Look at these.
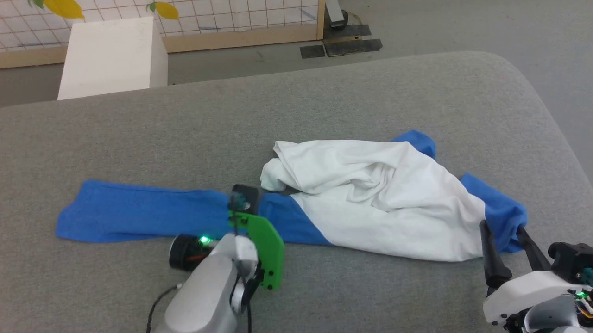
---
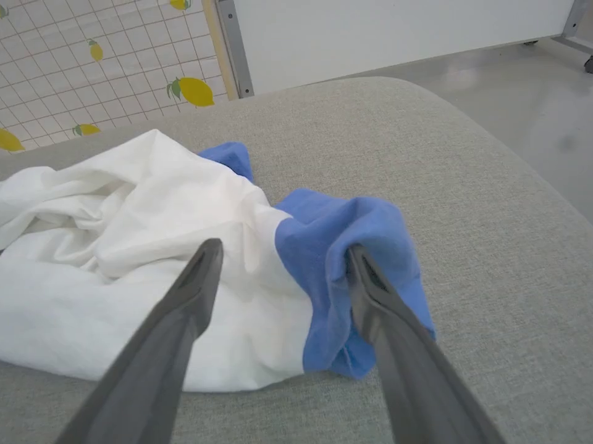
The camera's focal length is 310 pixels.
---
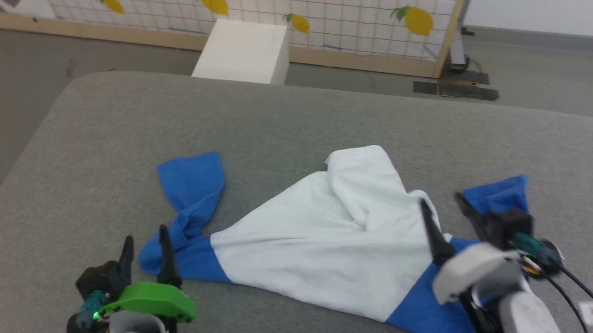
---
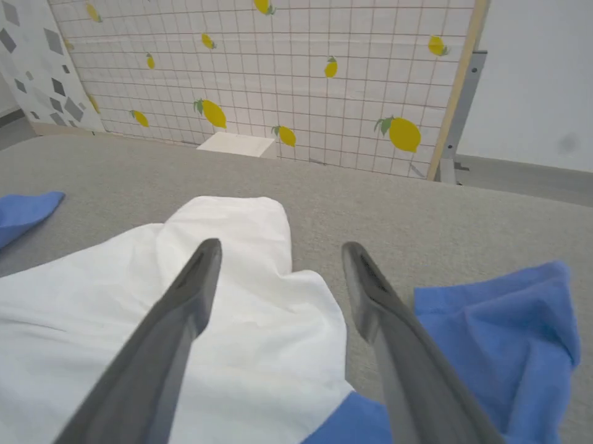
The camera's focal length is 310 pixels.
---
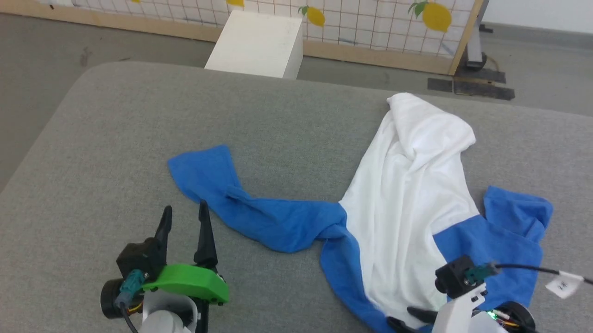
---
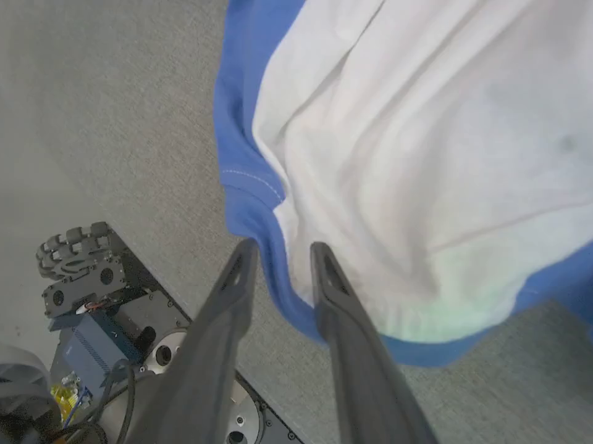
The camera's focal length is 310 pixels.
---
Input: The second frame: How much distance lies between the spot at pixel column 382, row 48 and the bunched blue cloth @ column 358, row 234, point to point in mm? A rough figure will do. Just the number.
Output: 1158
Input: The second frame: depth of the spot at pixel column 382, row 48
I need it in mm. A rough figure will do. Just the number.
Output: 1052
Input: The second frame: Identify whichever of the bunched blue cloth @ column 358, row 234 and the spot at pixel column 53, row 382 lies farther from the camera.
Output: spot at pixel column 53, row 382
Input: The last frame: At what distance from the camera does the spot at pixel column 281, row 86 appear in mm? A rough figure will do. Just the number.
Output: 133
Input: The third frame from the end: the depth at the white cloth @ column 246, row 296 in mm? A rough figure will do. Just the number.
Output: 232
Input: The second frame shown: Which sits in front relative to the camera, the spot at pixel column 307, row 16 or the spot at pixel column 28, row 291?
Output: spot at pixel column 28, row 291
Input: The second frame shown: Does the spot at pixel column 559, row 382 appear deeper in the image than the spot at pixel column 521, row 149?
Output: No
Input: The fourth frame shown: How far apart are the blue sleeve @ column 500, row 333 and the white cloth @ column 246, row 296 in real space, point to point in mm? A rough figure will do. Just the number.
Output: 167
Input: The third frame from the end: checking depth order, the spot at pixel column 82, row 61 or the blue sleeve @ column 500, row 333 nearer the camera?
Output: blue sleeve @ column 500, row 333
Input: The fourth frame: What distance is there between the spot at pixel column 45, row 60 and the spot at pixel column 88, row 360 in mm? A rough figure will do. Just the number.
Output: 1405
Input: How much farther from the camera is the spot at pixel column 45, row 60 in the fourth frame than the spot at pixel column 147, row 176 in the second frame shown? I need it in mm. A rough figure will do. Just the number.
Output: 869
